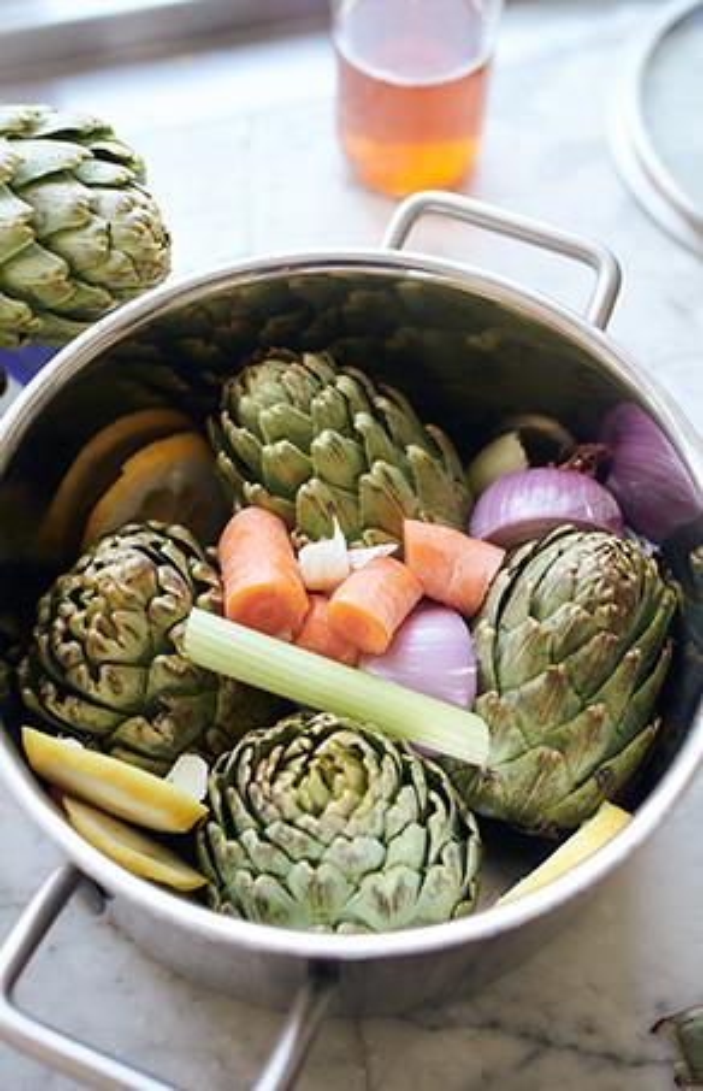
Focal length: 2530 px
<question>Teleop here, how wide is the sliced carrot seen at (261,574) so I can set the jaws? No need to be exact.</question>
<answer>27 mm</answer>
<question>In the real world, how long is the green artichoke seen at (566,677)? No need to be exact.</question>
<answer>106 mm</answer>
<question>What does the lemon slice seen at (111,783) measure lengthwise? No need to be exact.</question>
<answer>65 mm</answer>
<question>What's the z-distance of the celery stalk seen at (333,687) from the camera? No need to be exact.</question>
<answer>881 mm</answer>
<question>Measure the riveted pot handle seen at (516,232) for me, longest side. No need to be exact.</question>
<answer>84 mm</answer>
